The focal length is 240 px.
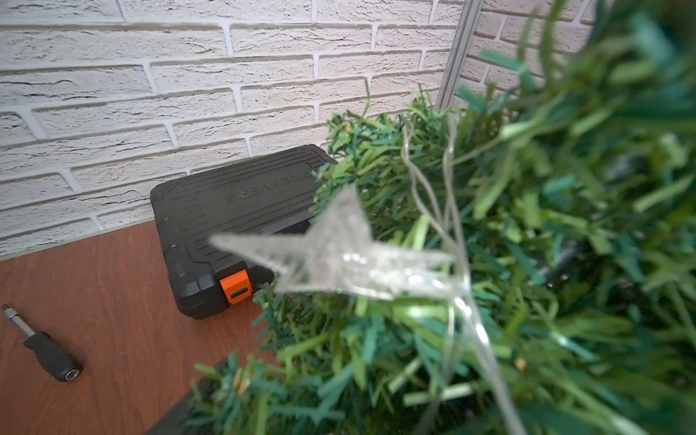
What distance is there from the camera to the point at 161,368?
0.32 meters

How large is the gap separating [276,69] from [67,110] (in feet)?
1.11

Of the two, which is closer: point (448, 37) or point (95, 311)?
point (95, 311)

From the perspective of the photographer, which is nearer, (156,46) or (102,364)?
(102,364)

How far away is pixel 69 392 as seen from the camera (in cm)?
29.6

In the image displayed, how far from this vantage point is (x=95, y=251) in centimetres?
44.6

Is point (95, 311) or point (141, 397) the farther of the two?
point (95, 311)

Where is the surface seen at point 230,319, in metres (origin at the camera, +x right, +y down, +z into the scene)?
(-0.168, 0.134, 0.367)

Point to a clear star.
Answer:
(331, 252)

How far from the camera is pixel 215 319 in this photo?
1.202 ft

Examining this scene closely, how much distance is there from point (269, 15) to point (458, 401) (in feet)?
1.87

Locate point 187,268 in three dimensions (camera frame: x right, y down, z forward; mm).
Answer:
(-210, 56, 330)

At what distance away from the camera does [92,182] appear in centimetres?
44.8

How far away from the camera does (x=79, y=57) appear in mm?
356

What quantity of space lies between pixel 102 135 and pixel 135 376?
0.37 meters

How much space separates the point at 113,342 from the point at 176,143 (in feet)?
1.10

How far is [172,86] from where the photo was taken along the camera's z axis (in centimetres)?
42.9

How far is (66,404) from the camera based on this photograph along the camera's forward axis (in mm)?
288
